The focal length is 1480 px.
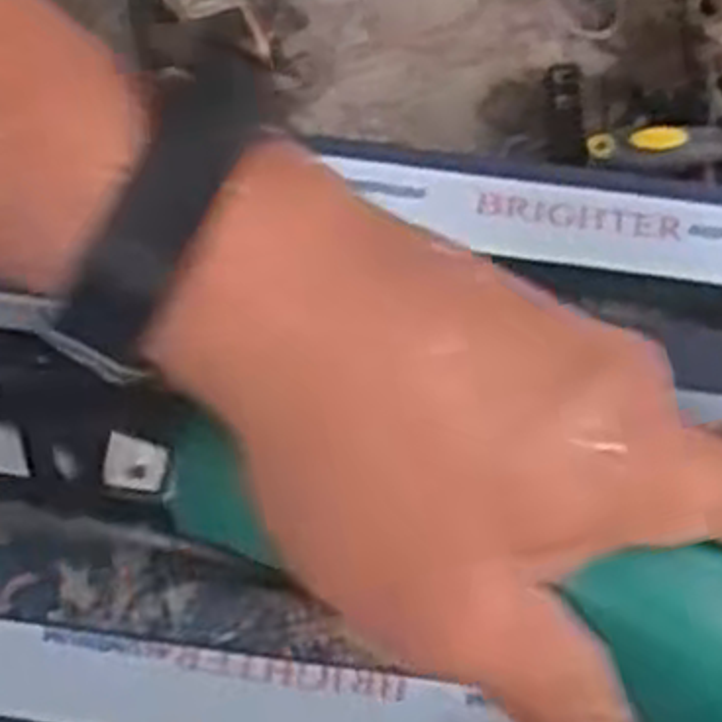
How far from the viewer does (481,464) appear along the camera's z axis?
11.06 inches

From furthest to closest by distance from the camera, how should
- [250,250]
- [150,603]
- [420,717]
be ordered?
[150,603] → [420,717] → [250,250]

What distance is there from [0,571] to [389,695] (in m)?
0.176

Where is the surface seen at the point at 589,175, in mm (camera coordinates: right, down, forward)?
(100, -81, 646)

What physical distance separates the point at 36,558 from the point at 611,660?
368 millimetres

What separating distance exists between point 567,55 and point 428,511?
479mm

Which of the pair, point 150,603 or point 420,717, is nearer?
point 420,717

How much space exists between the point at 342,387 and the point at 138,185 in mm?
51

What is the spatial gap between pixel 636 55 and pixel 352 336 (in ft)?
1.618

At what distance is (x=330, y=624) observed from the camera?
1.973ft

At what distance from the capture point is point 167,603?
0.619m

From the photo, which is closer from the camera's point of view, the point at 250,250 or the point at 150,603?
the point at 250,250

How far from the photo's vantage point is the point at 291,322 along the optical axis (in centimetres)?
26.8

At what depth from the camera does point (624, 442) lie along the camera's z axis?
29.1cm

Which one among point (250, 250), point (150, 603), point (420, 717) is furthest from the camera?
point (150, 603)

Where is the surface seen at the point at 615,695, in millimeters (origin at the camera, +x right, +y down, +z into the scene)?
(55, 72, 317)

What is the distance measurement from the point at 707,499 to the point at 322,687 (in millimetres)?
295

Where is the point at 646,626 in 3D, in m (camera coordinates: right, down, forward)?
(0.061, 0.057, 0.313)

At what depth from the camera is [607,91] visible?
0.713m

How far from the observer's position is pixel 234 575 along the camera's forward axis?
0.617 metres

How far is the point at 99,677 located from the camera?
1.905 ft

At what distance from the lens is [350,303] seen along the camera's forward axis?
0.272 m
